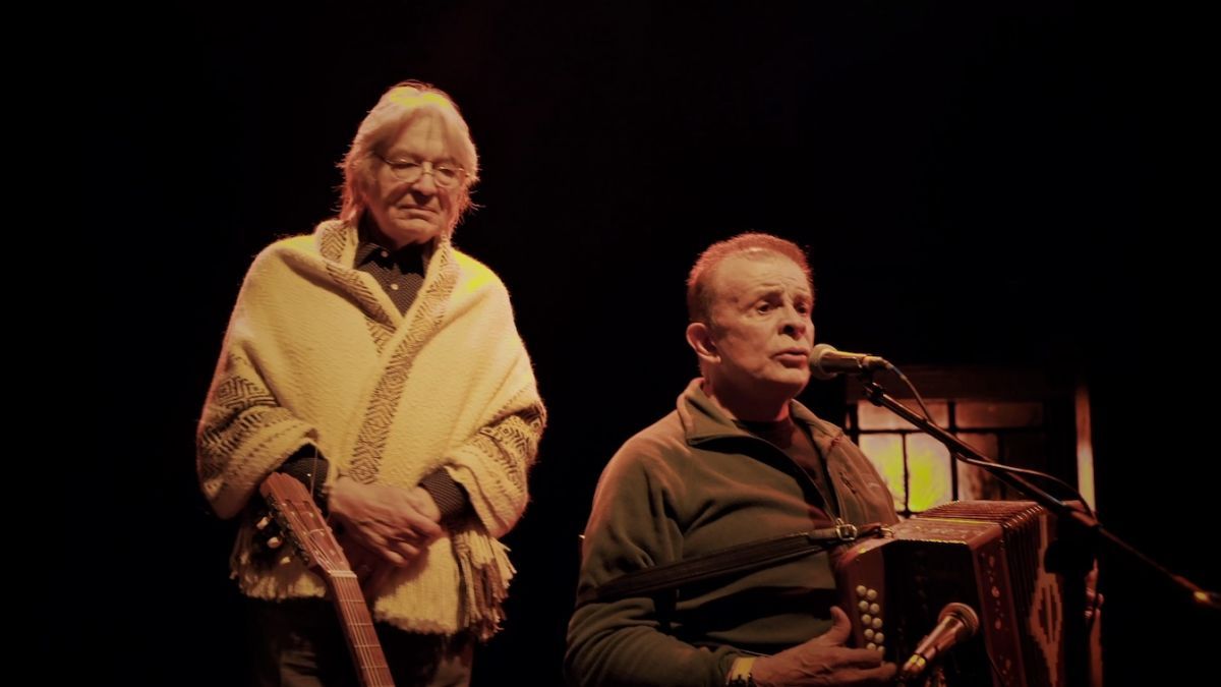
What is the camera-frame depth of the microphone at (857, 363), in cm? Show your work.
Edges: (809, 365), (894, 366)
True size parallel to the image plane ≈ 18.2 cm
Size in the image = √((894 − 809)² + (366 − 365)²) = 85 px
Focal length ≈ 1070 px
Depth = focal length × true size / size in the image = 1070 × 18.2 / 85 = 229.1 cm
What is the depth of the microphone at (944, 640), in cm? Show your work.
Edges: (900, 673), (976, 612)
True size parallel to the image plane ≈ 17.5 cm
Size in the image = √((976 − 900)² + (673 − 612)²) = 97 px
Depth = focal length × true size / size in the image = 1070 × 17.5 / 97 = 193.0 cm
